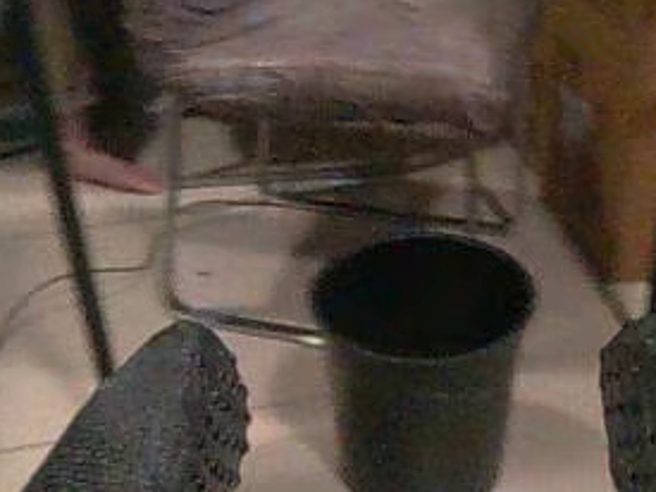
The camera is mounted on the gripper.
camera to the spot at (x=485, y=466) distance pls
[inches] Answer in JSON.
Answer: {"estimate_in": 42.1}
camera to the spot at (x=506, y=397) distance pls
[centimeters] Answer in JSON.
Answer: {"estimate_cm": 102.1}
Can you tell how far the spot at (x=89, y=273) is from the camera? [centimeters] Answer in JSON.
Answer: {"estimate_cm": 102.7}
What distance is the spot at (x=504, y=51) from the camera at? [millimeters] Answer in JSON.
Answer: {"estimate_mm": 1195}
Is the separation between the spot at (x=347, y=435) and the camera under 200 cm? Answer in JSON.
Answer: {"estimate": true}
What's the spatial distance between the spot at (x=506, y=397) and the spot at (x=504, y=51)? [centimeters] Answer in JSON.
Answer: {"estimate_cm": 43.4}
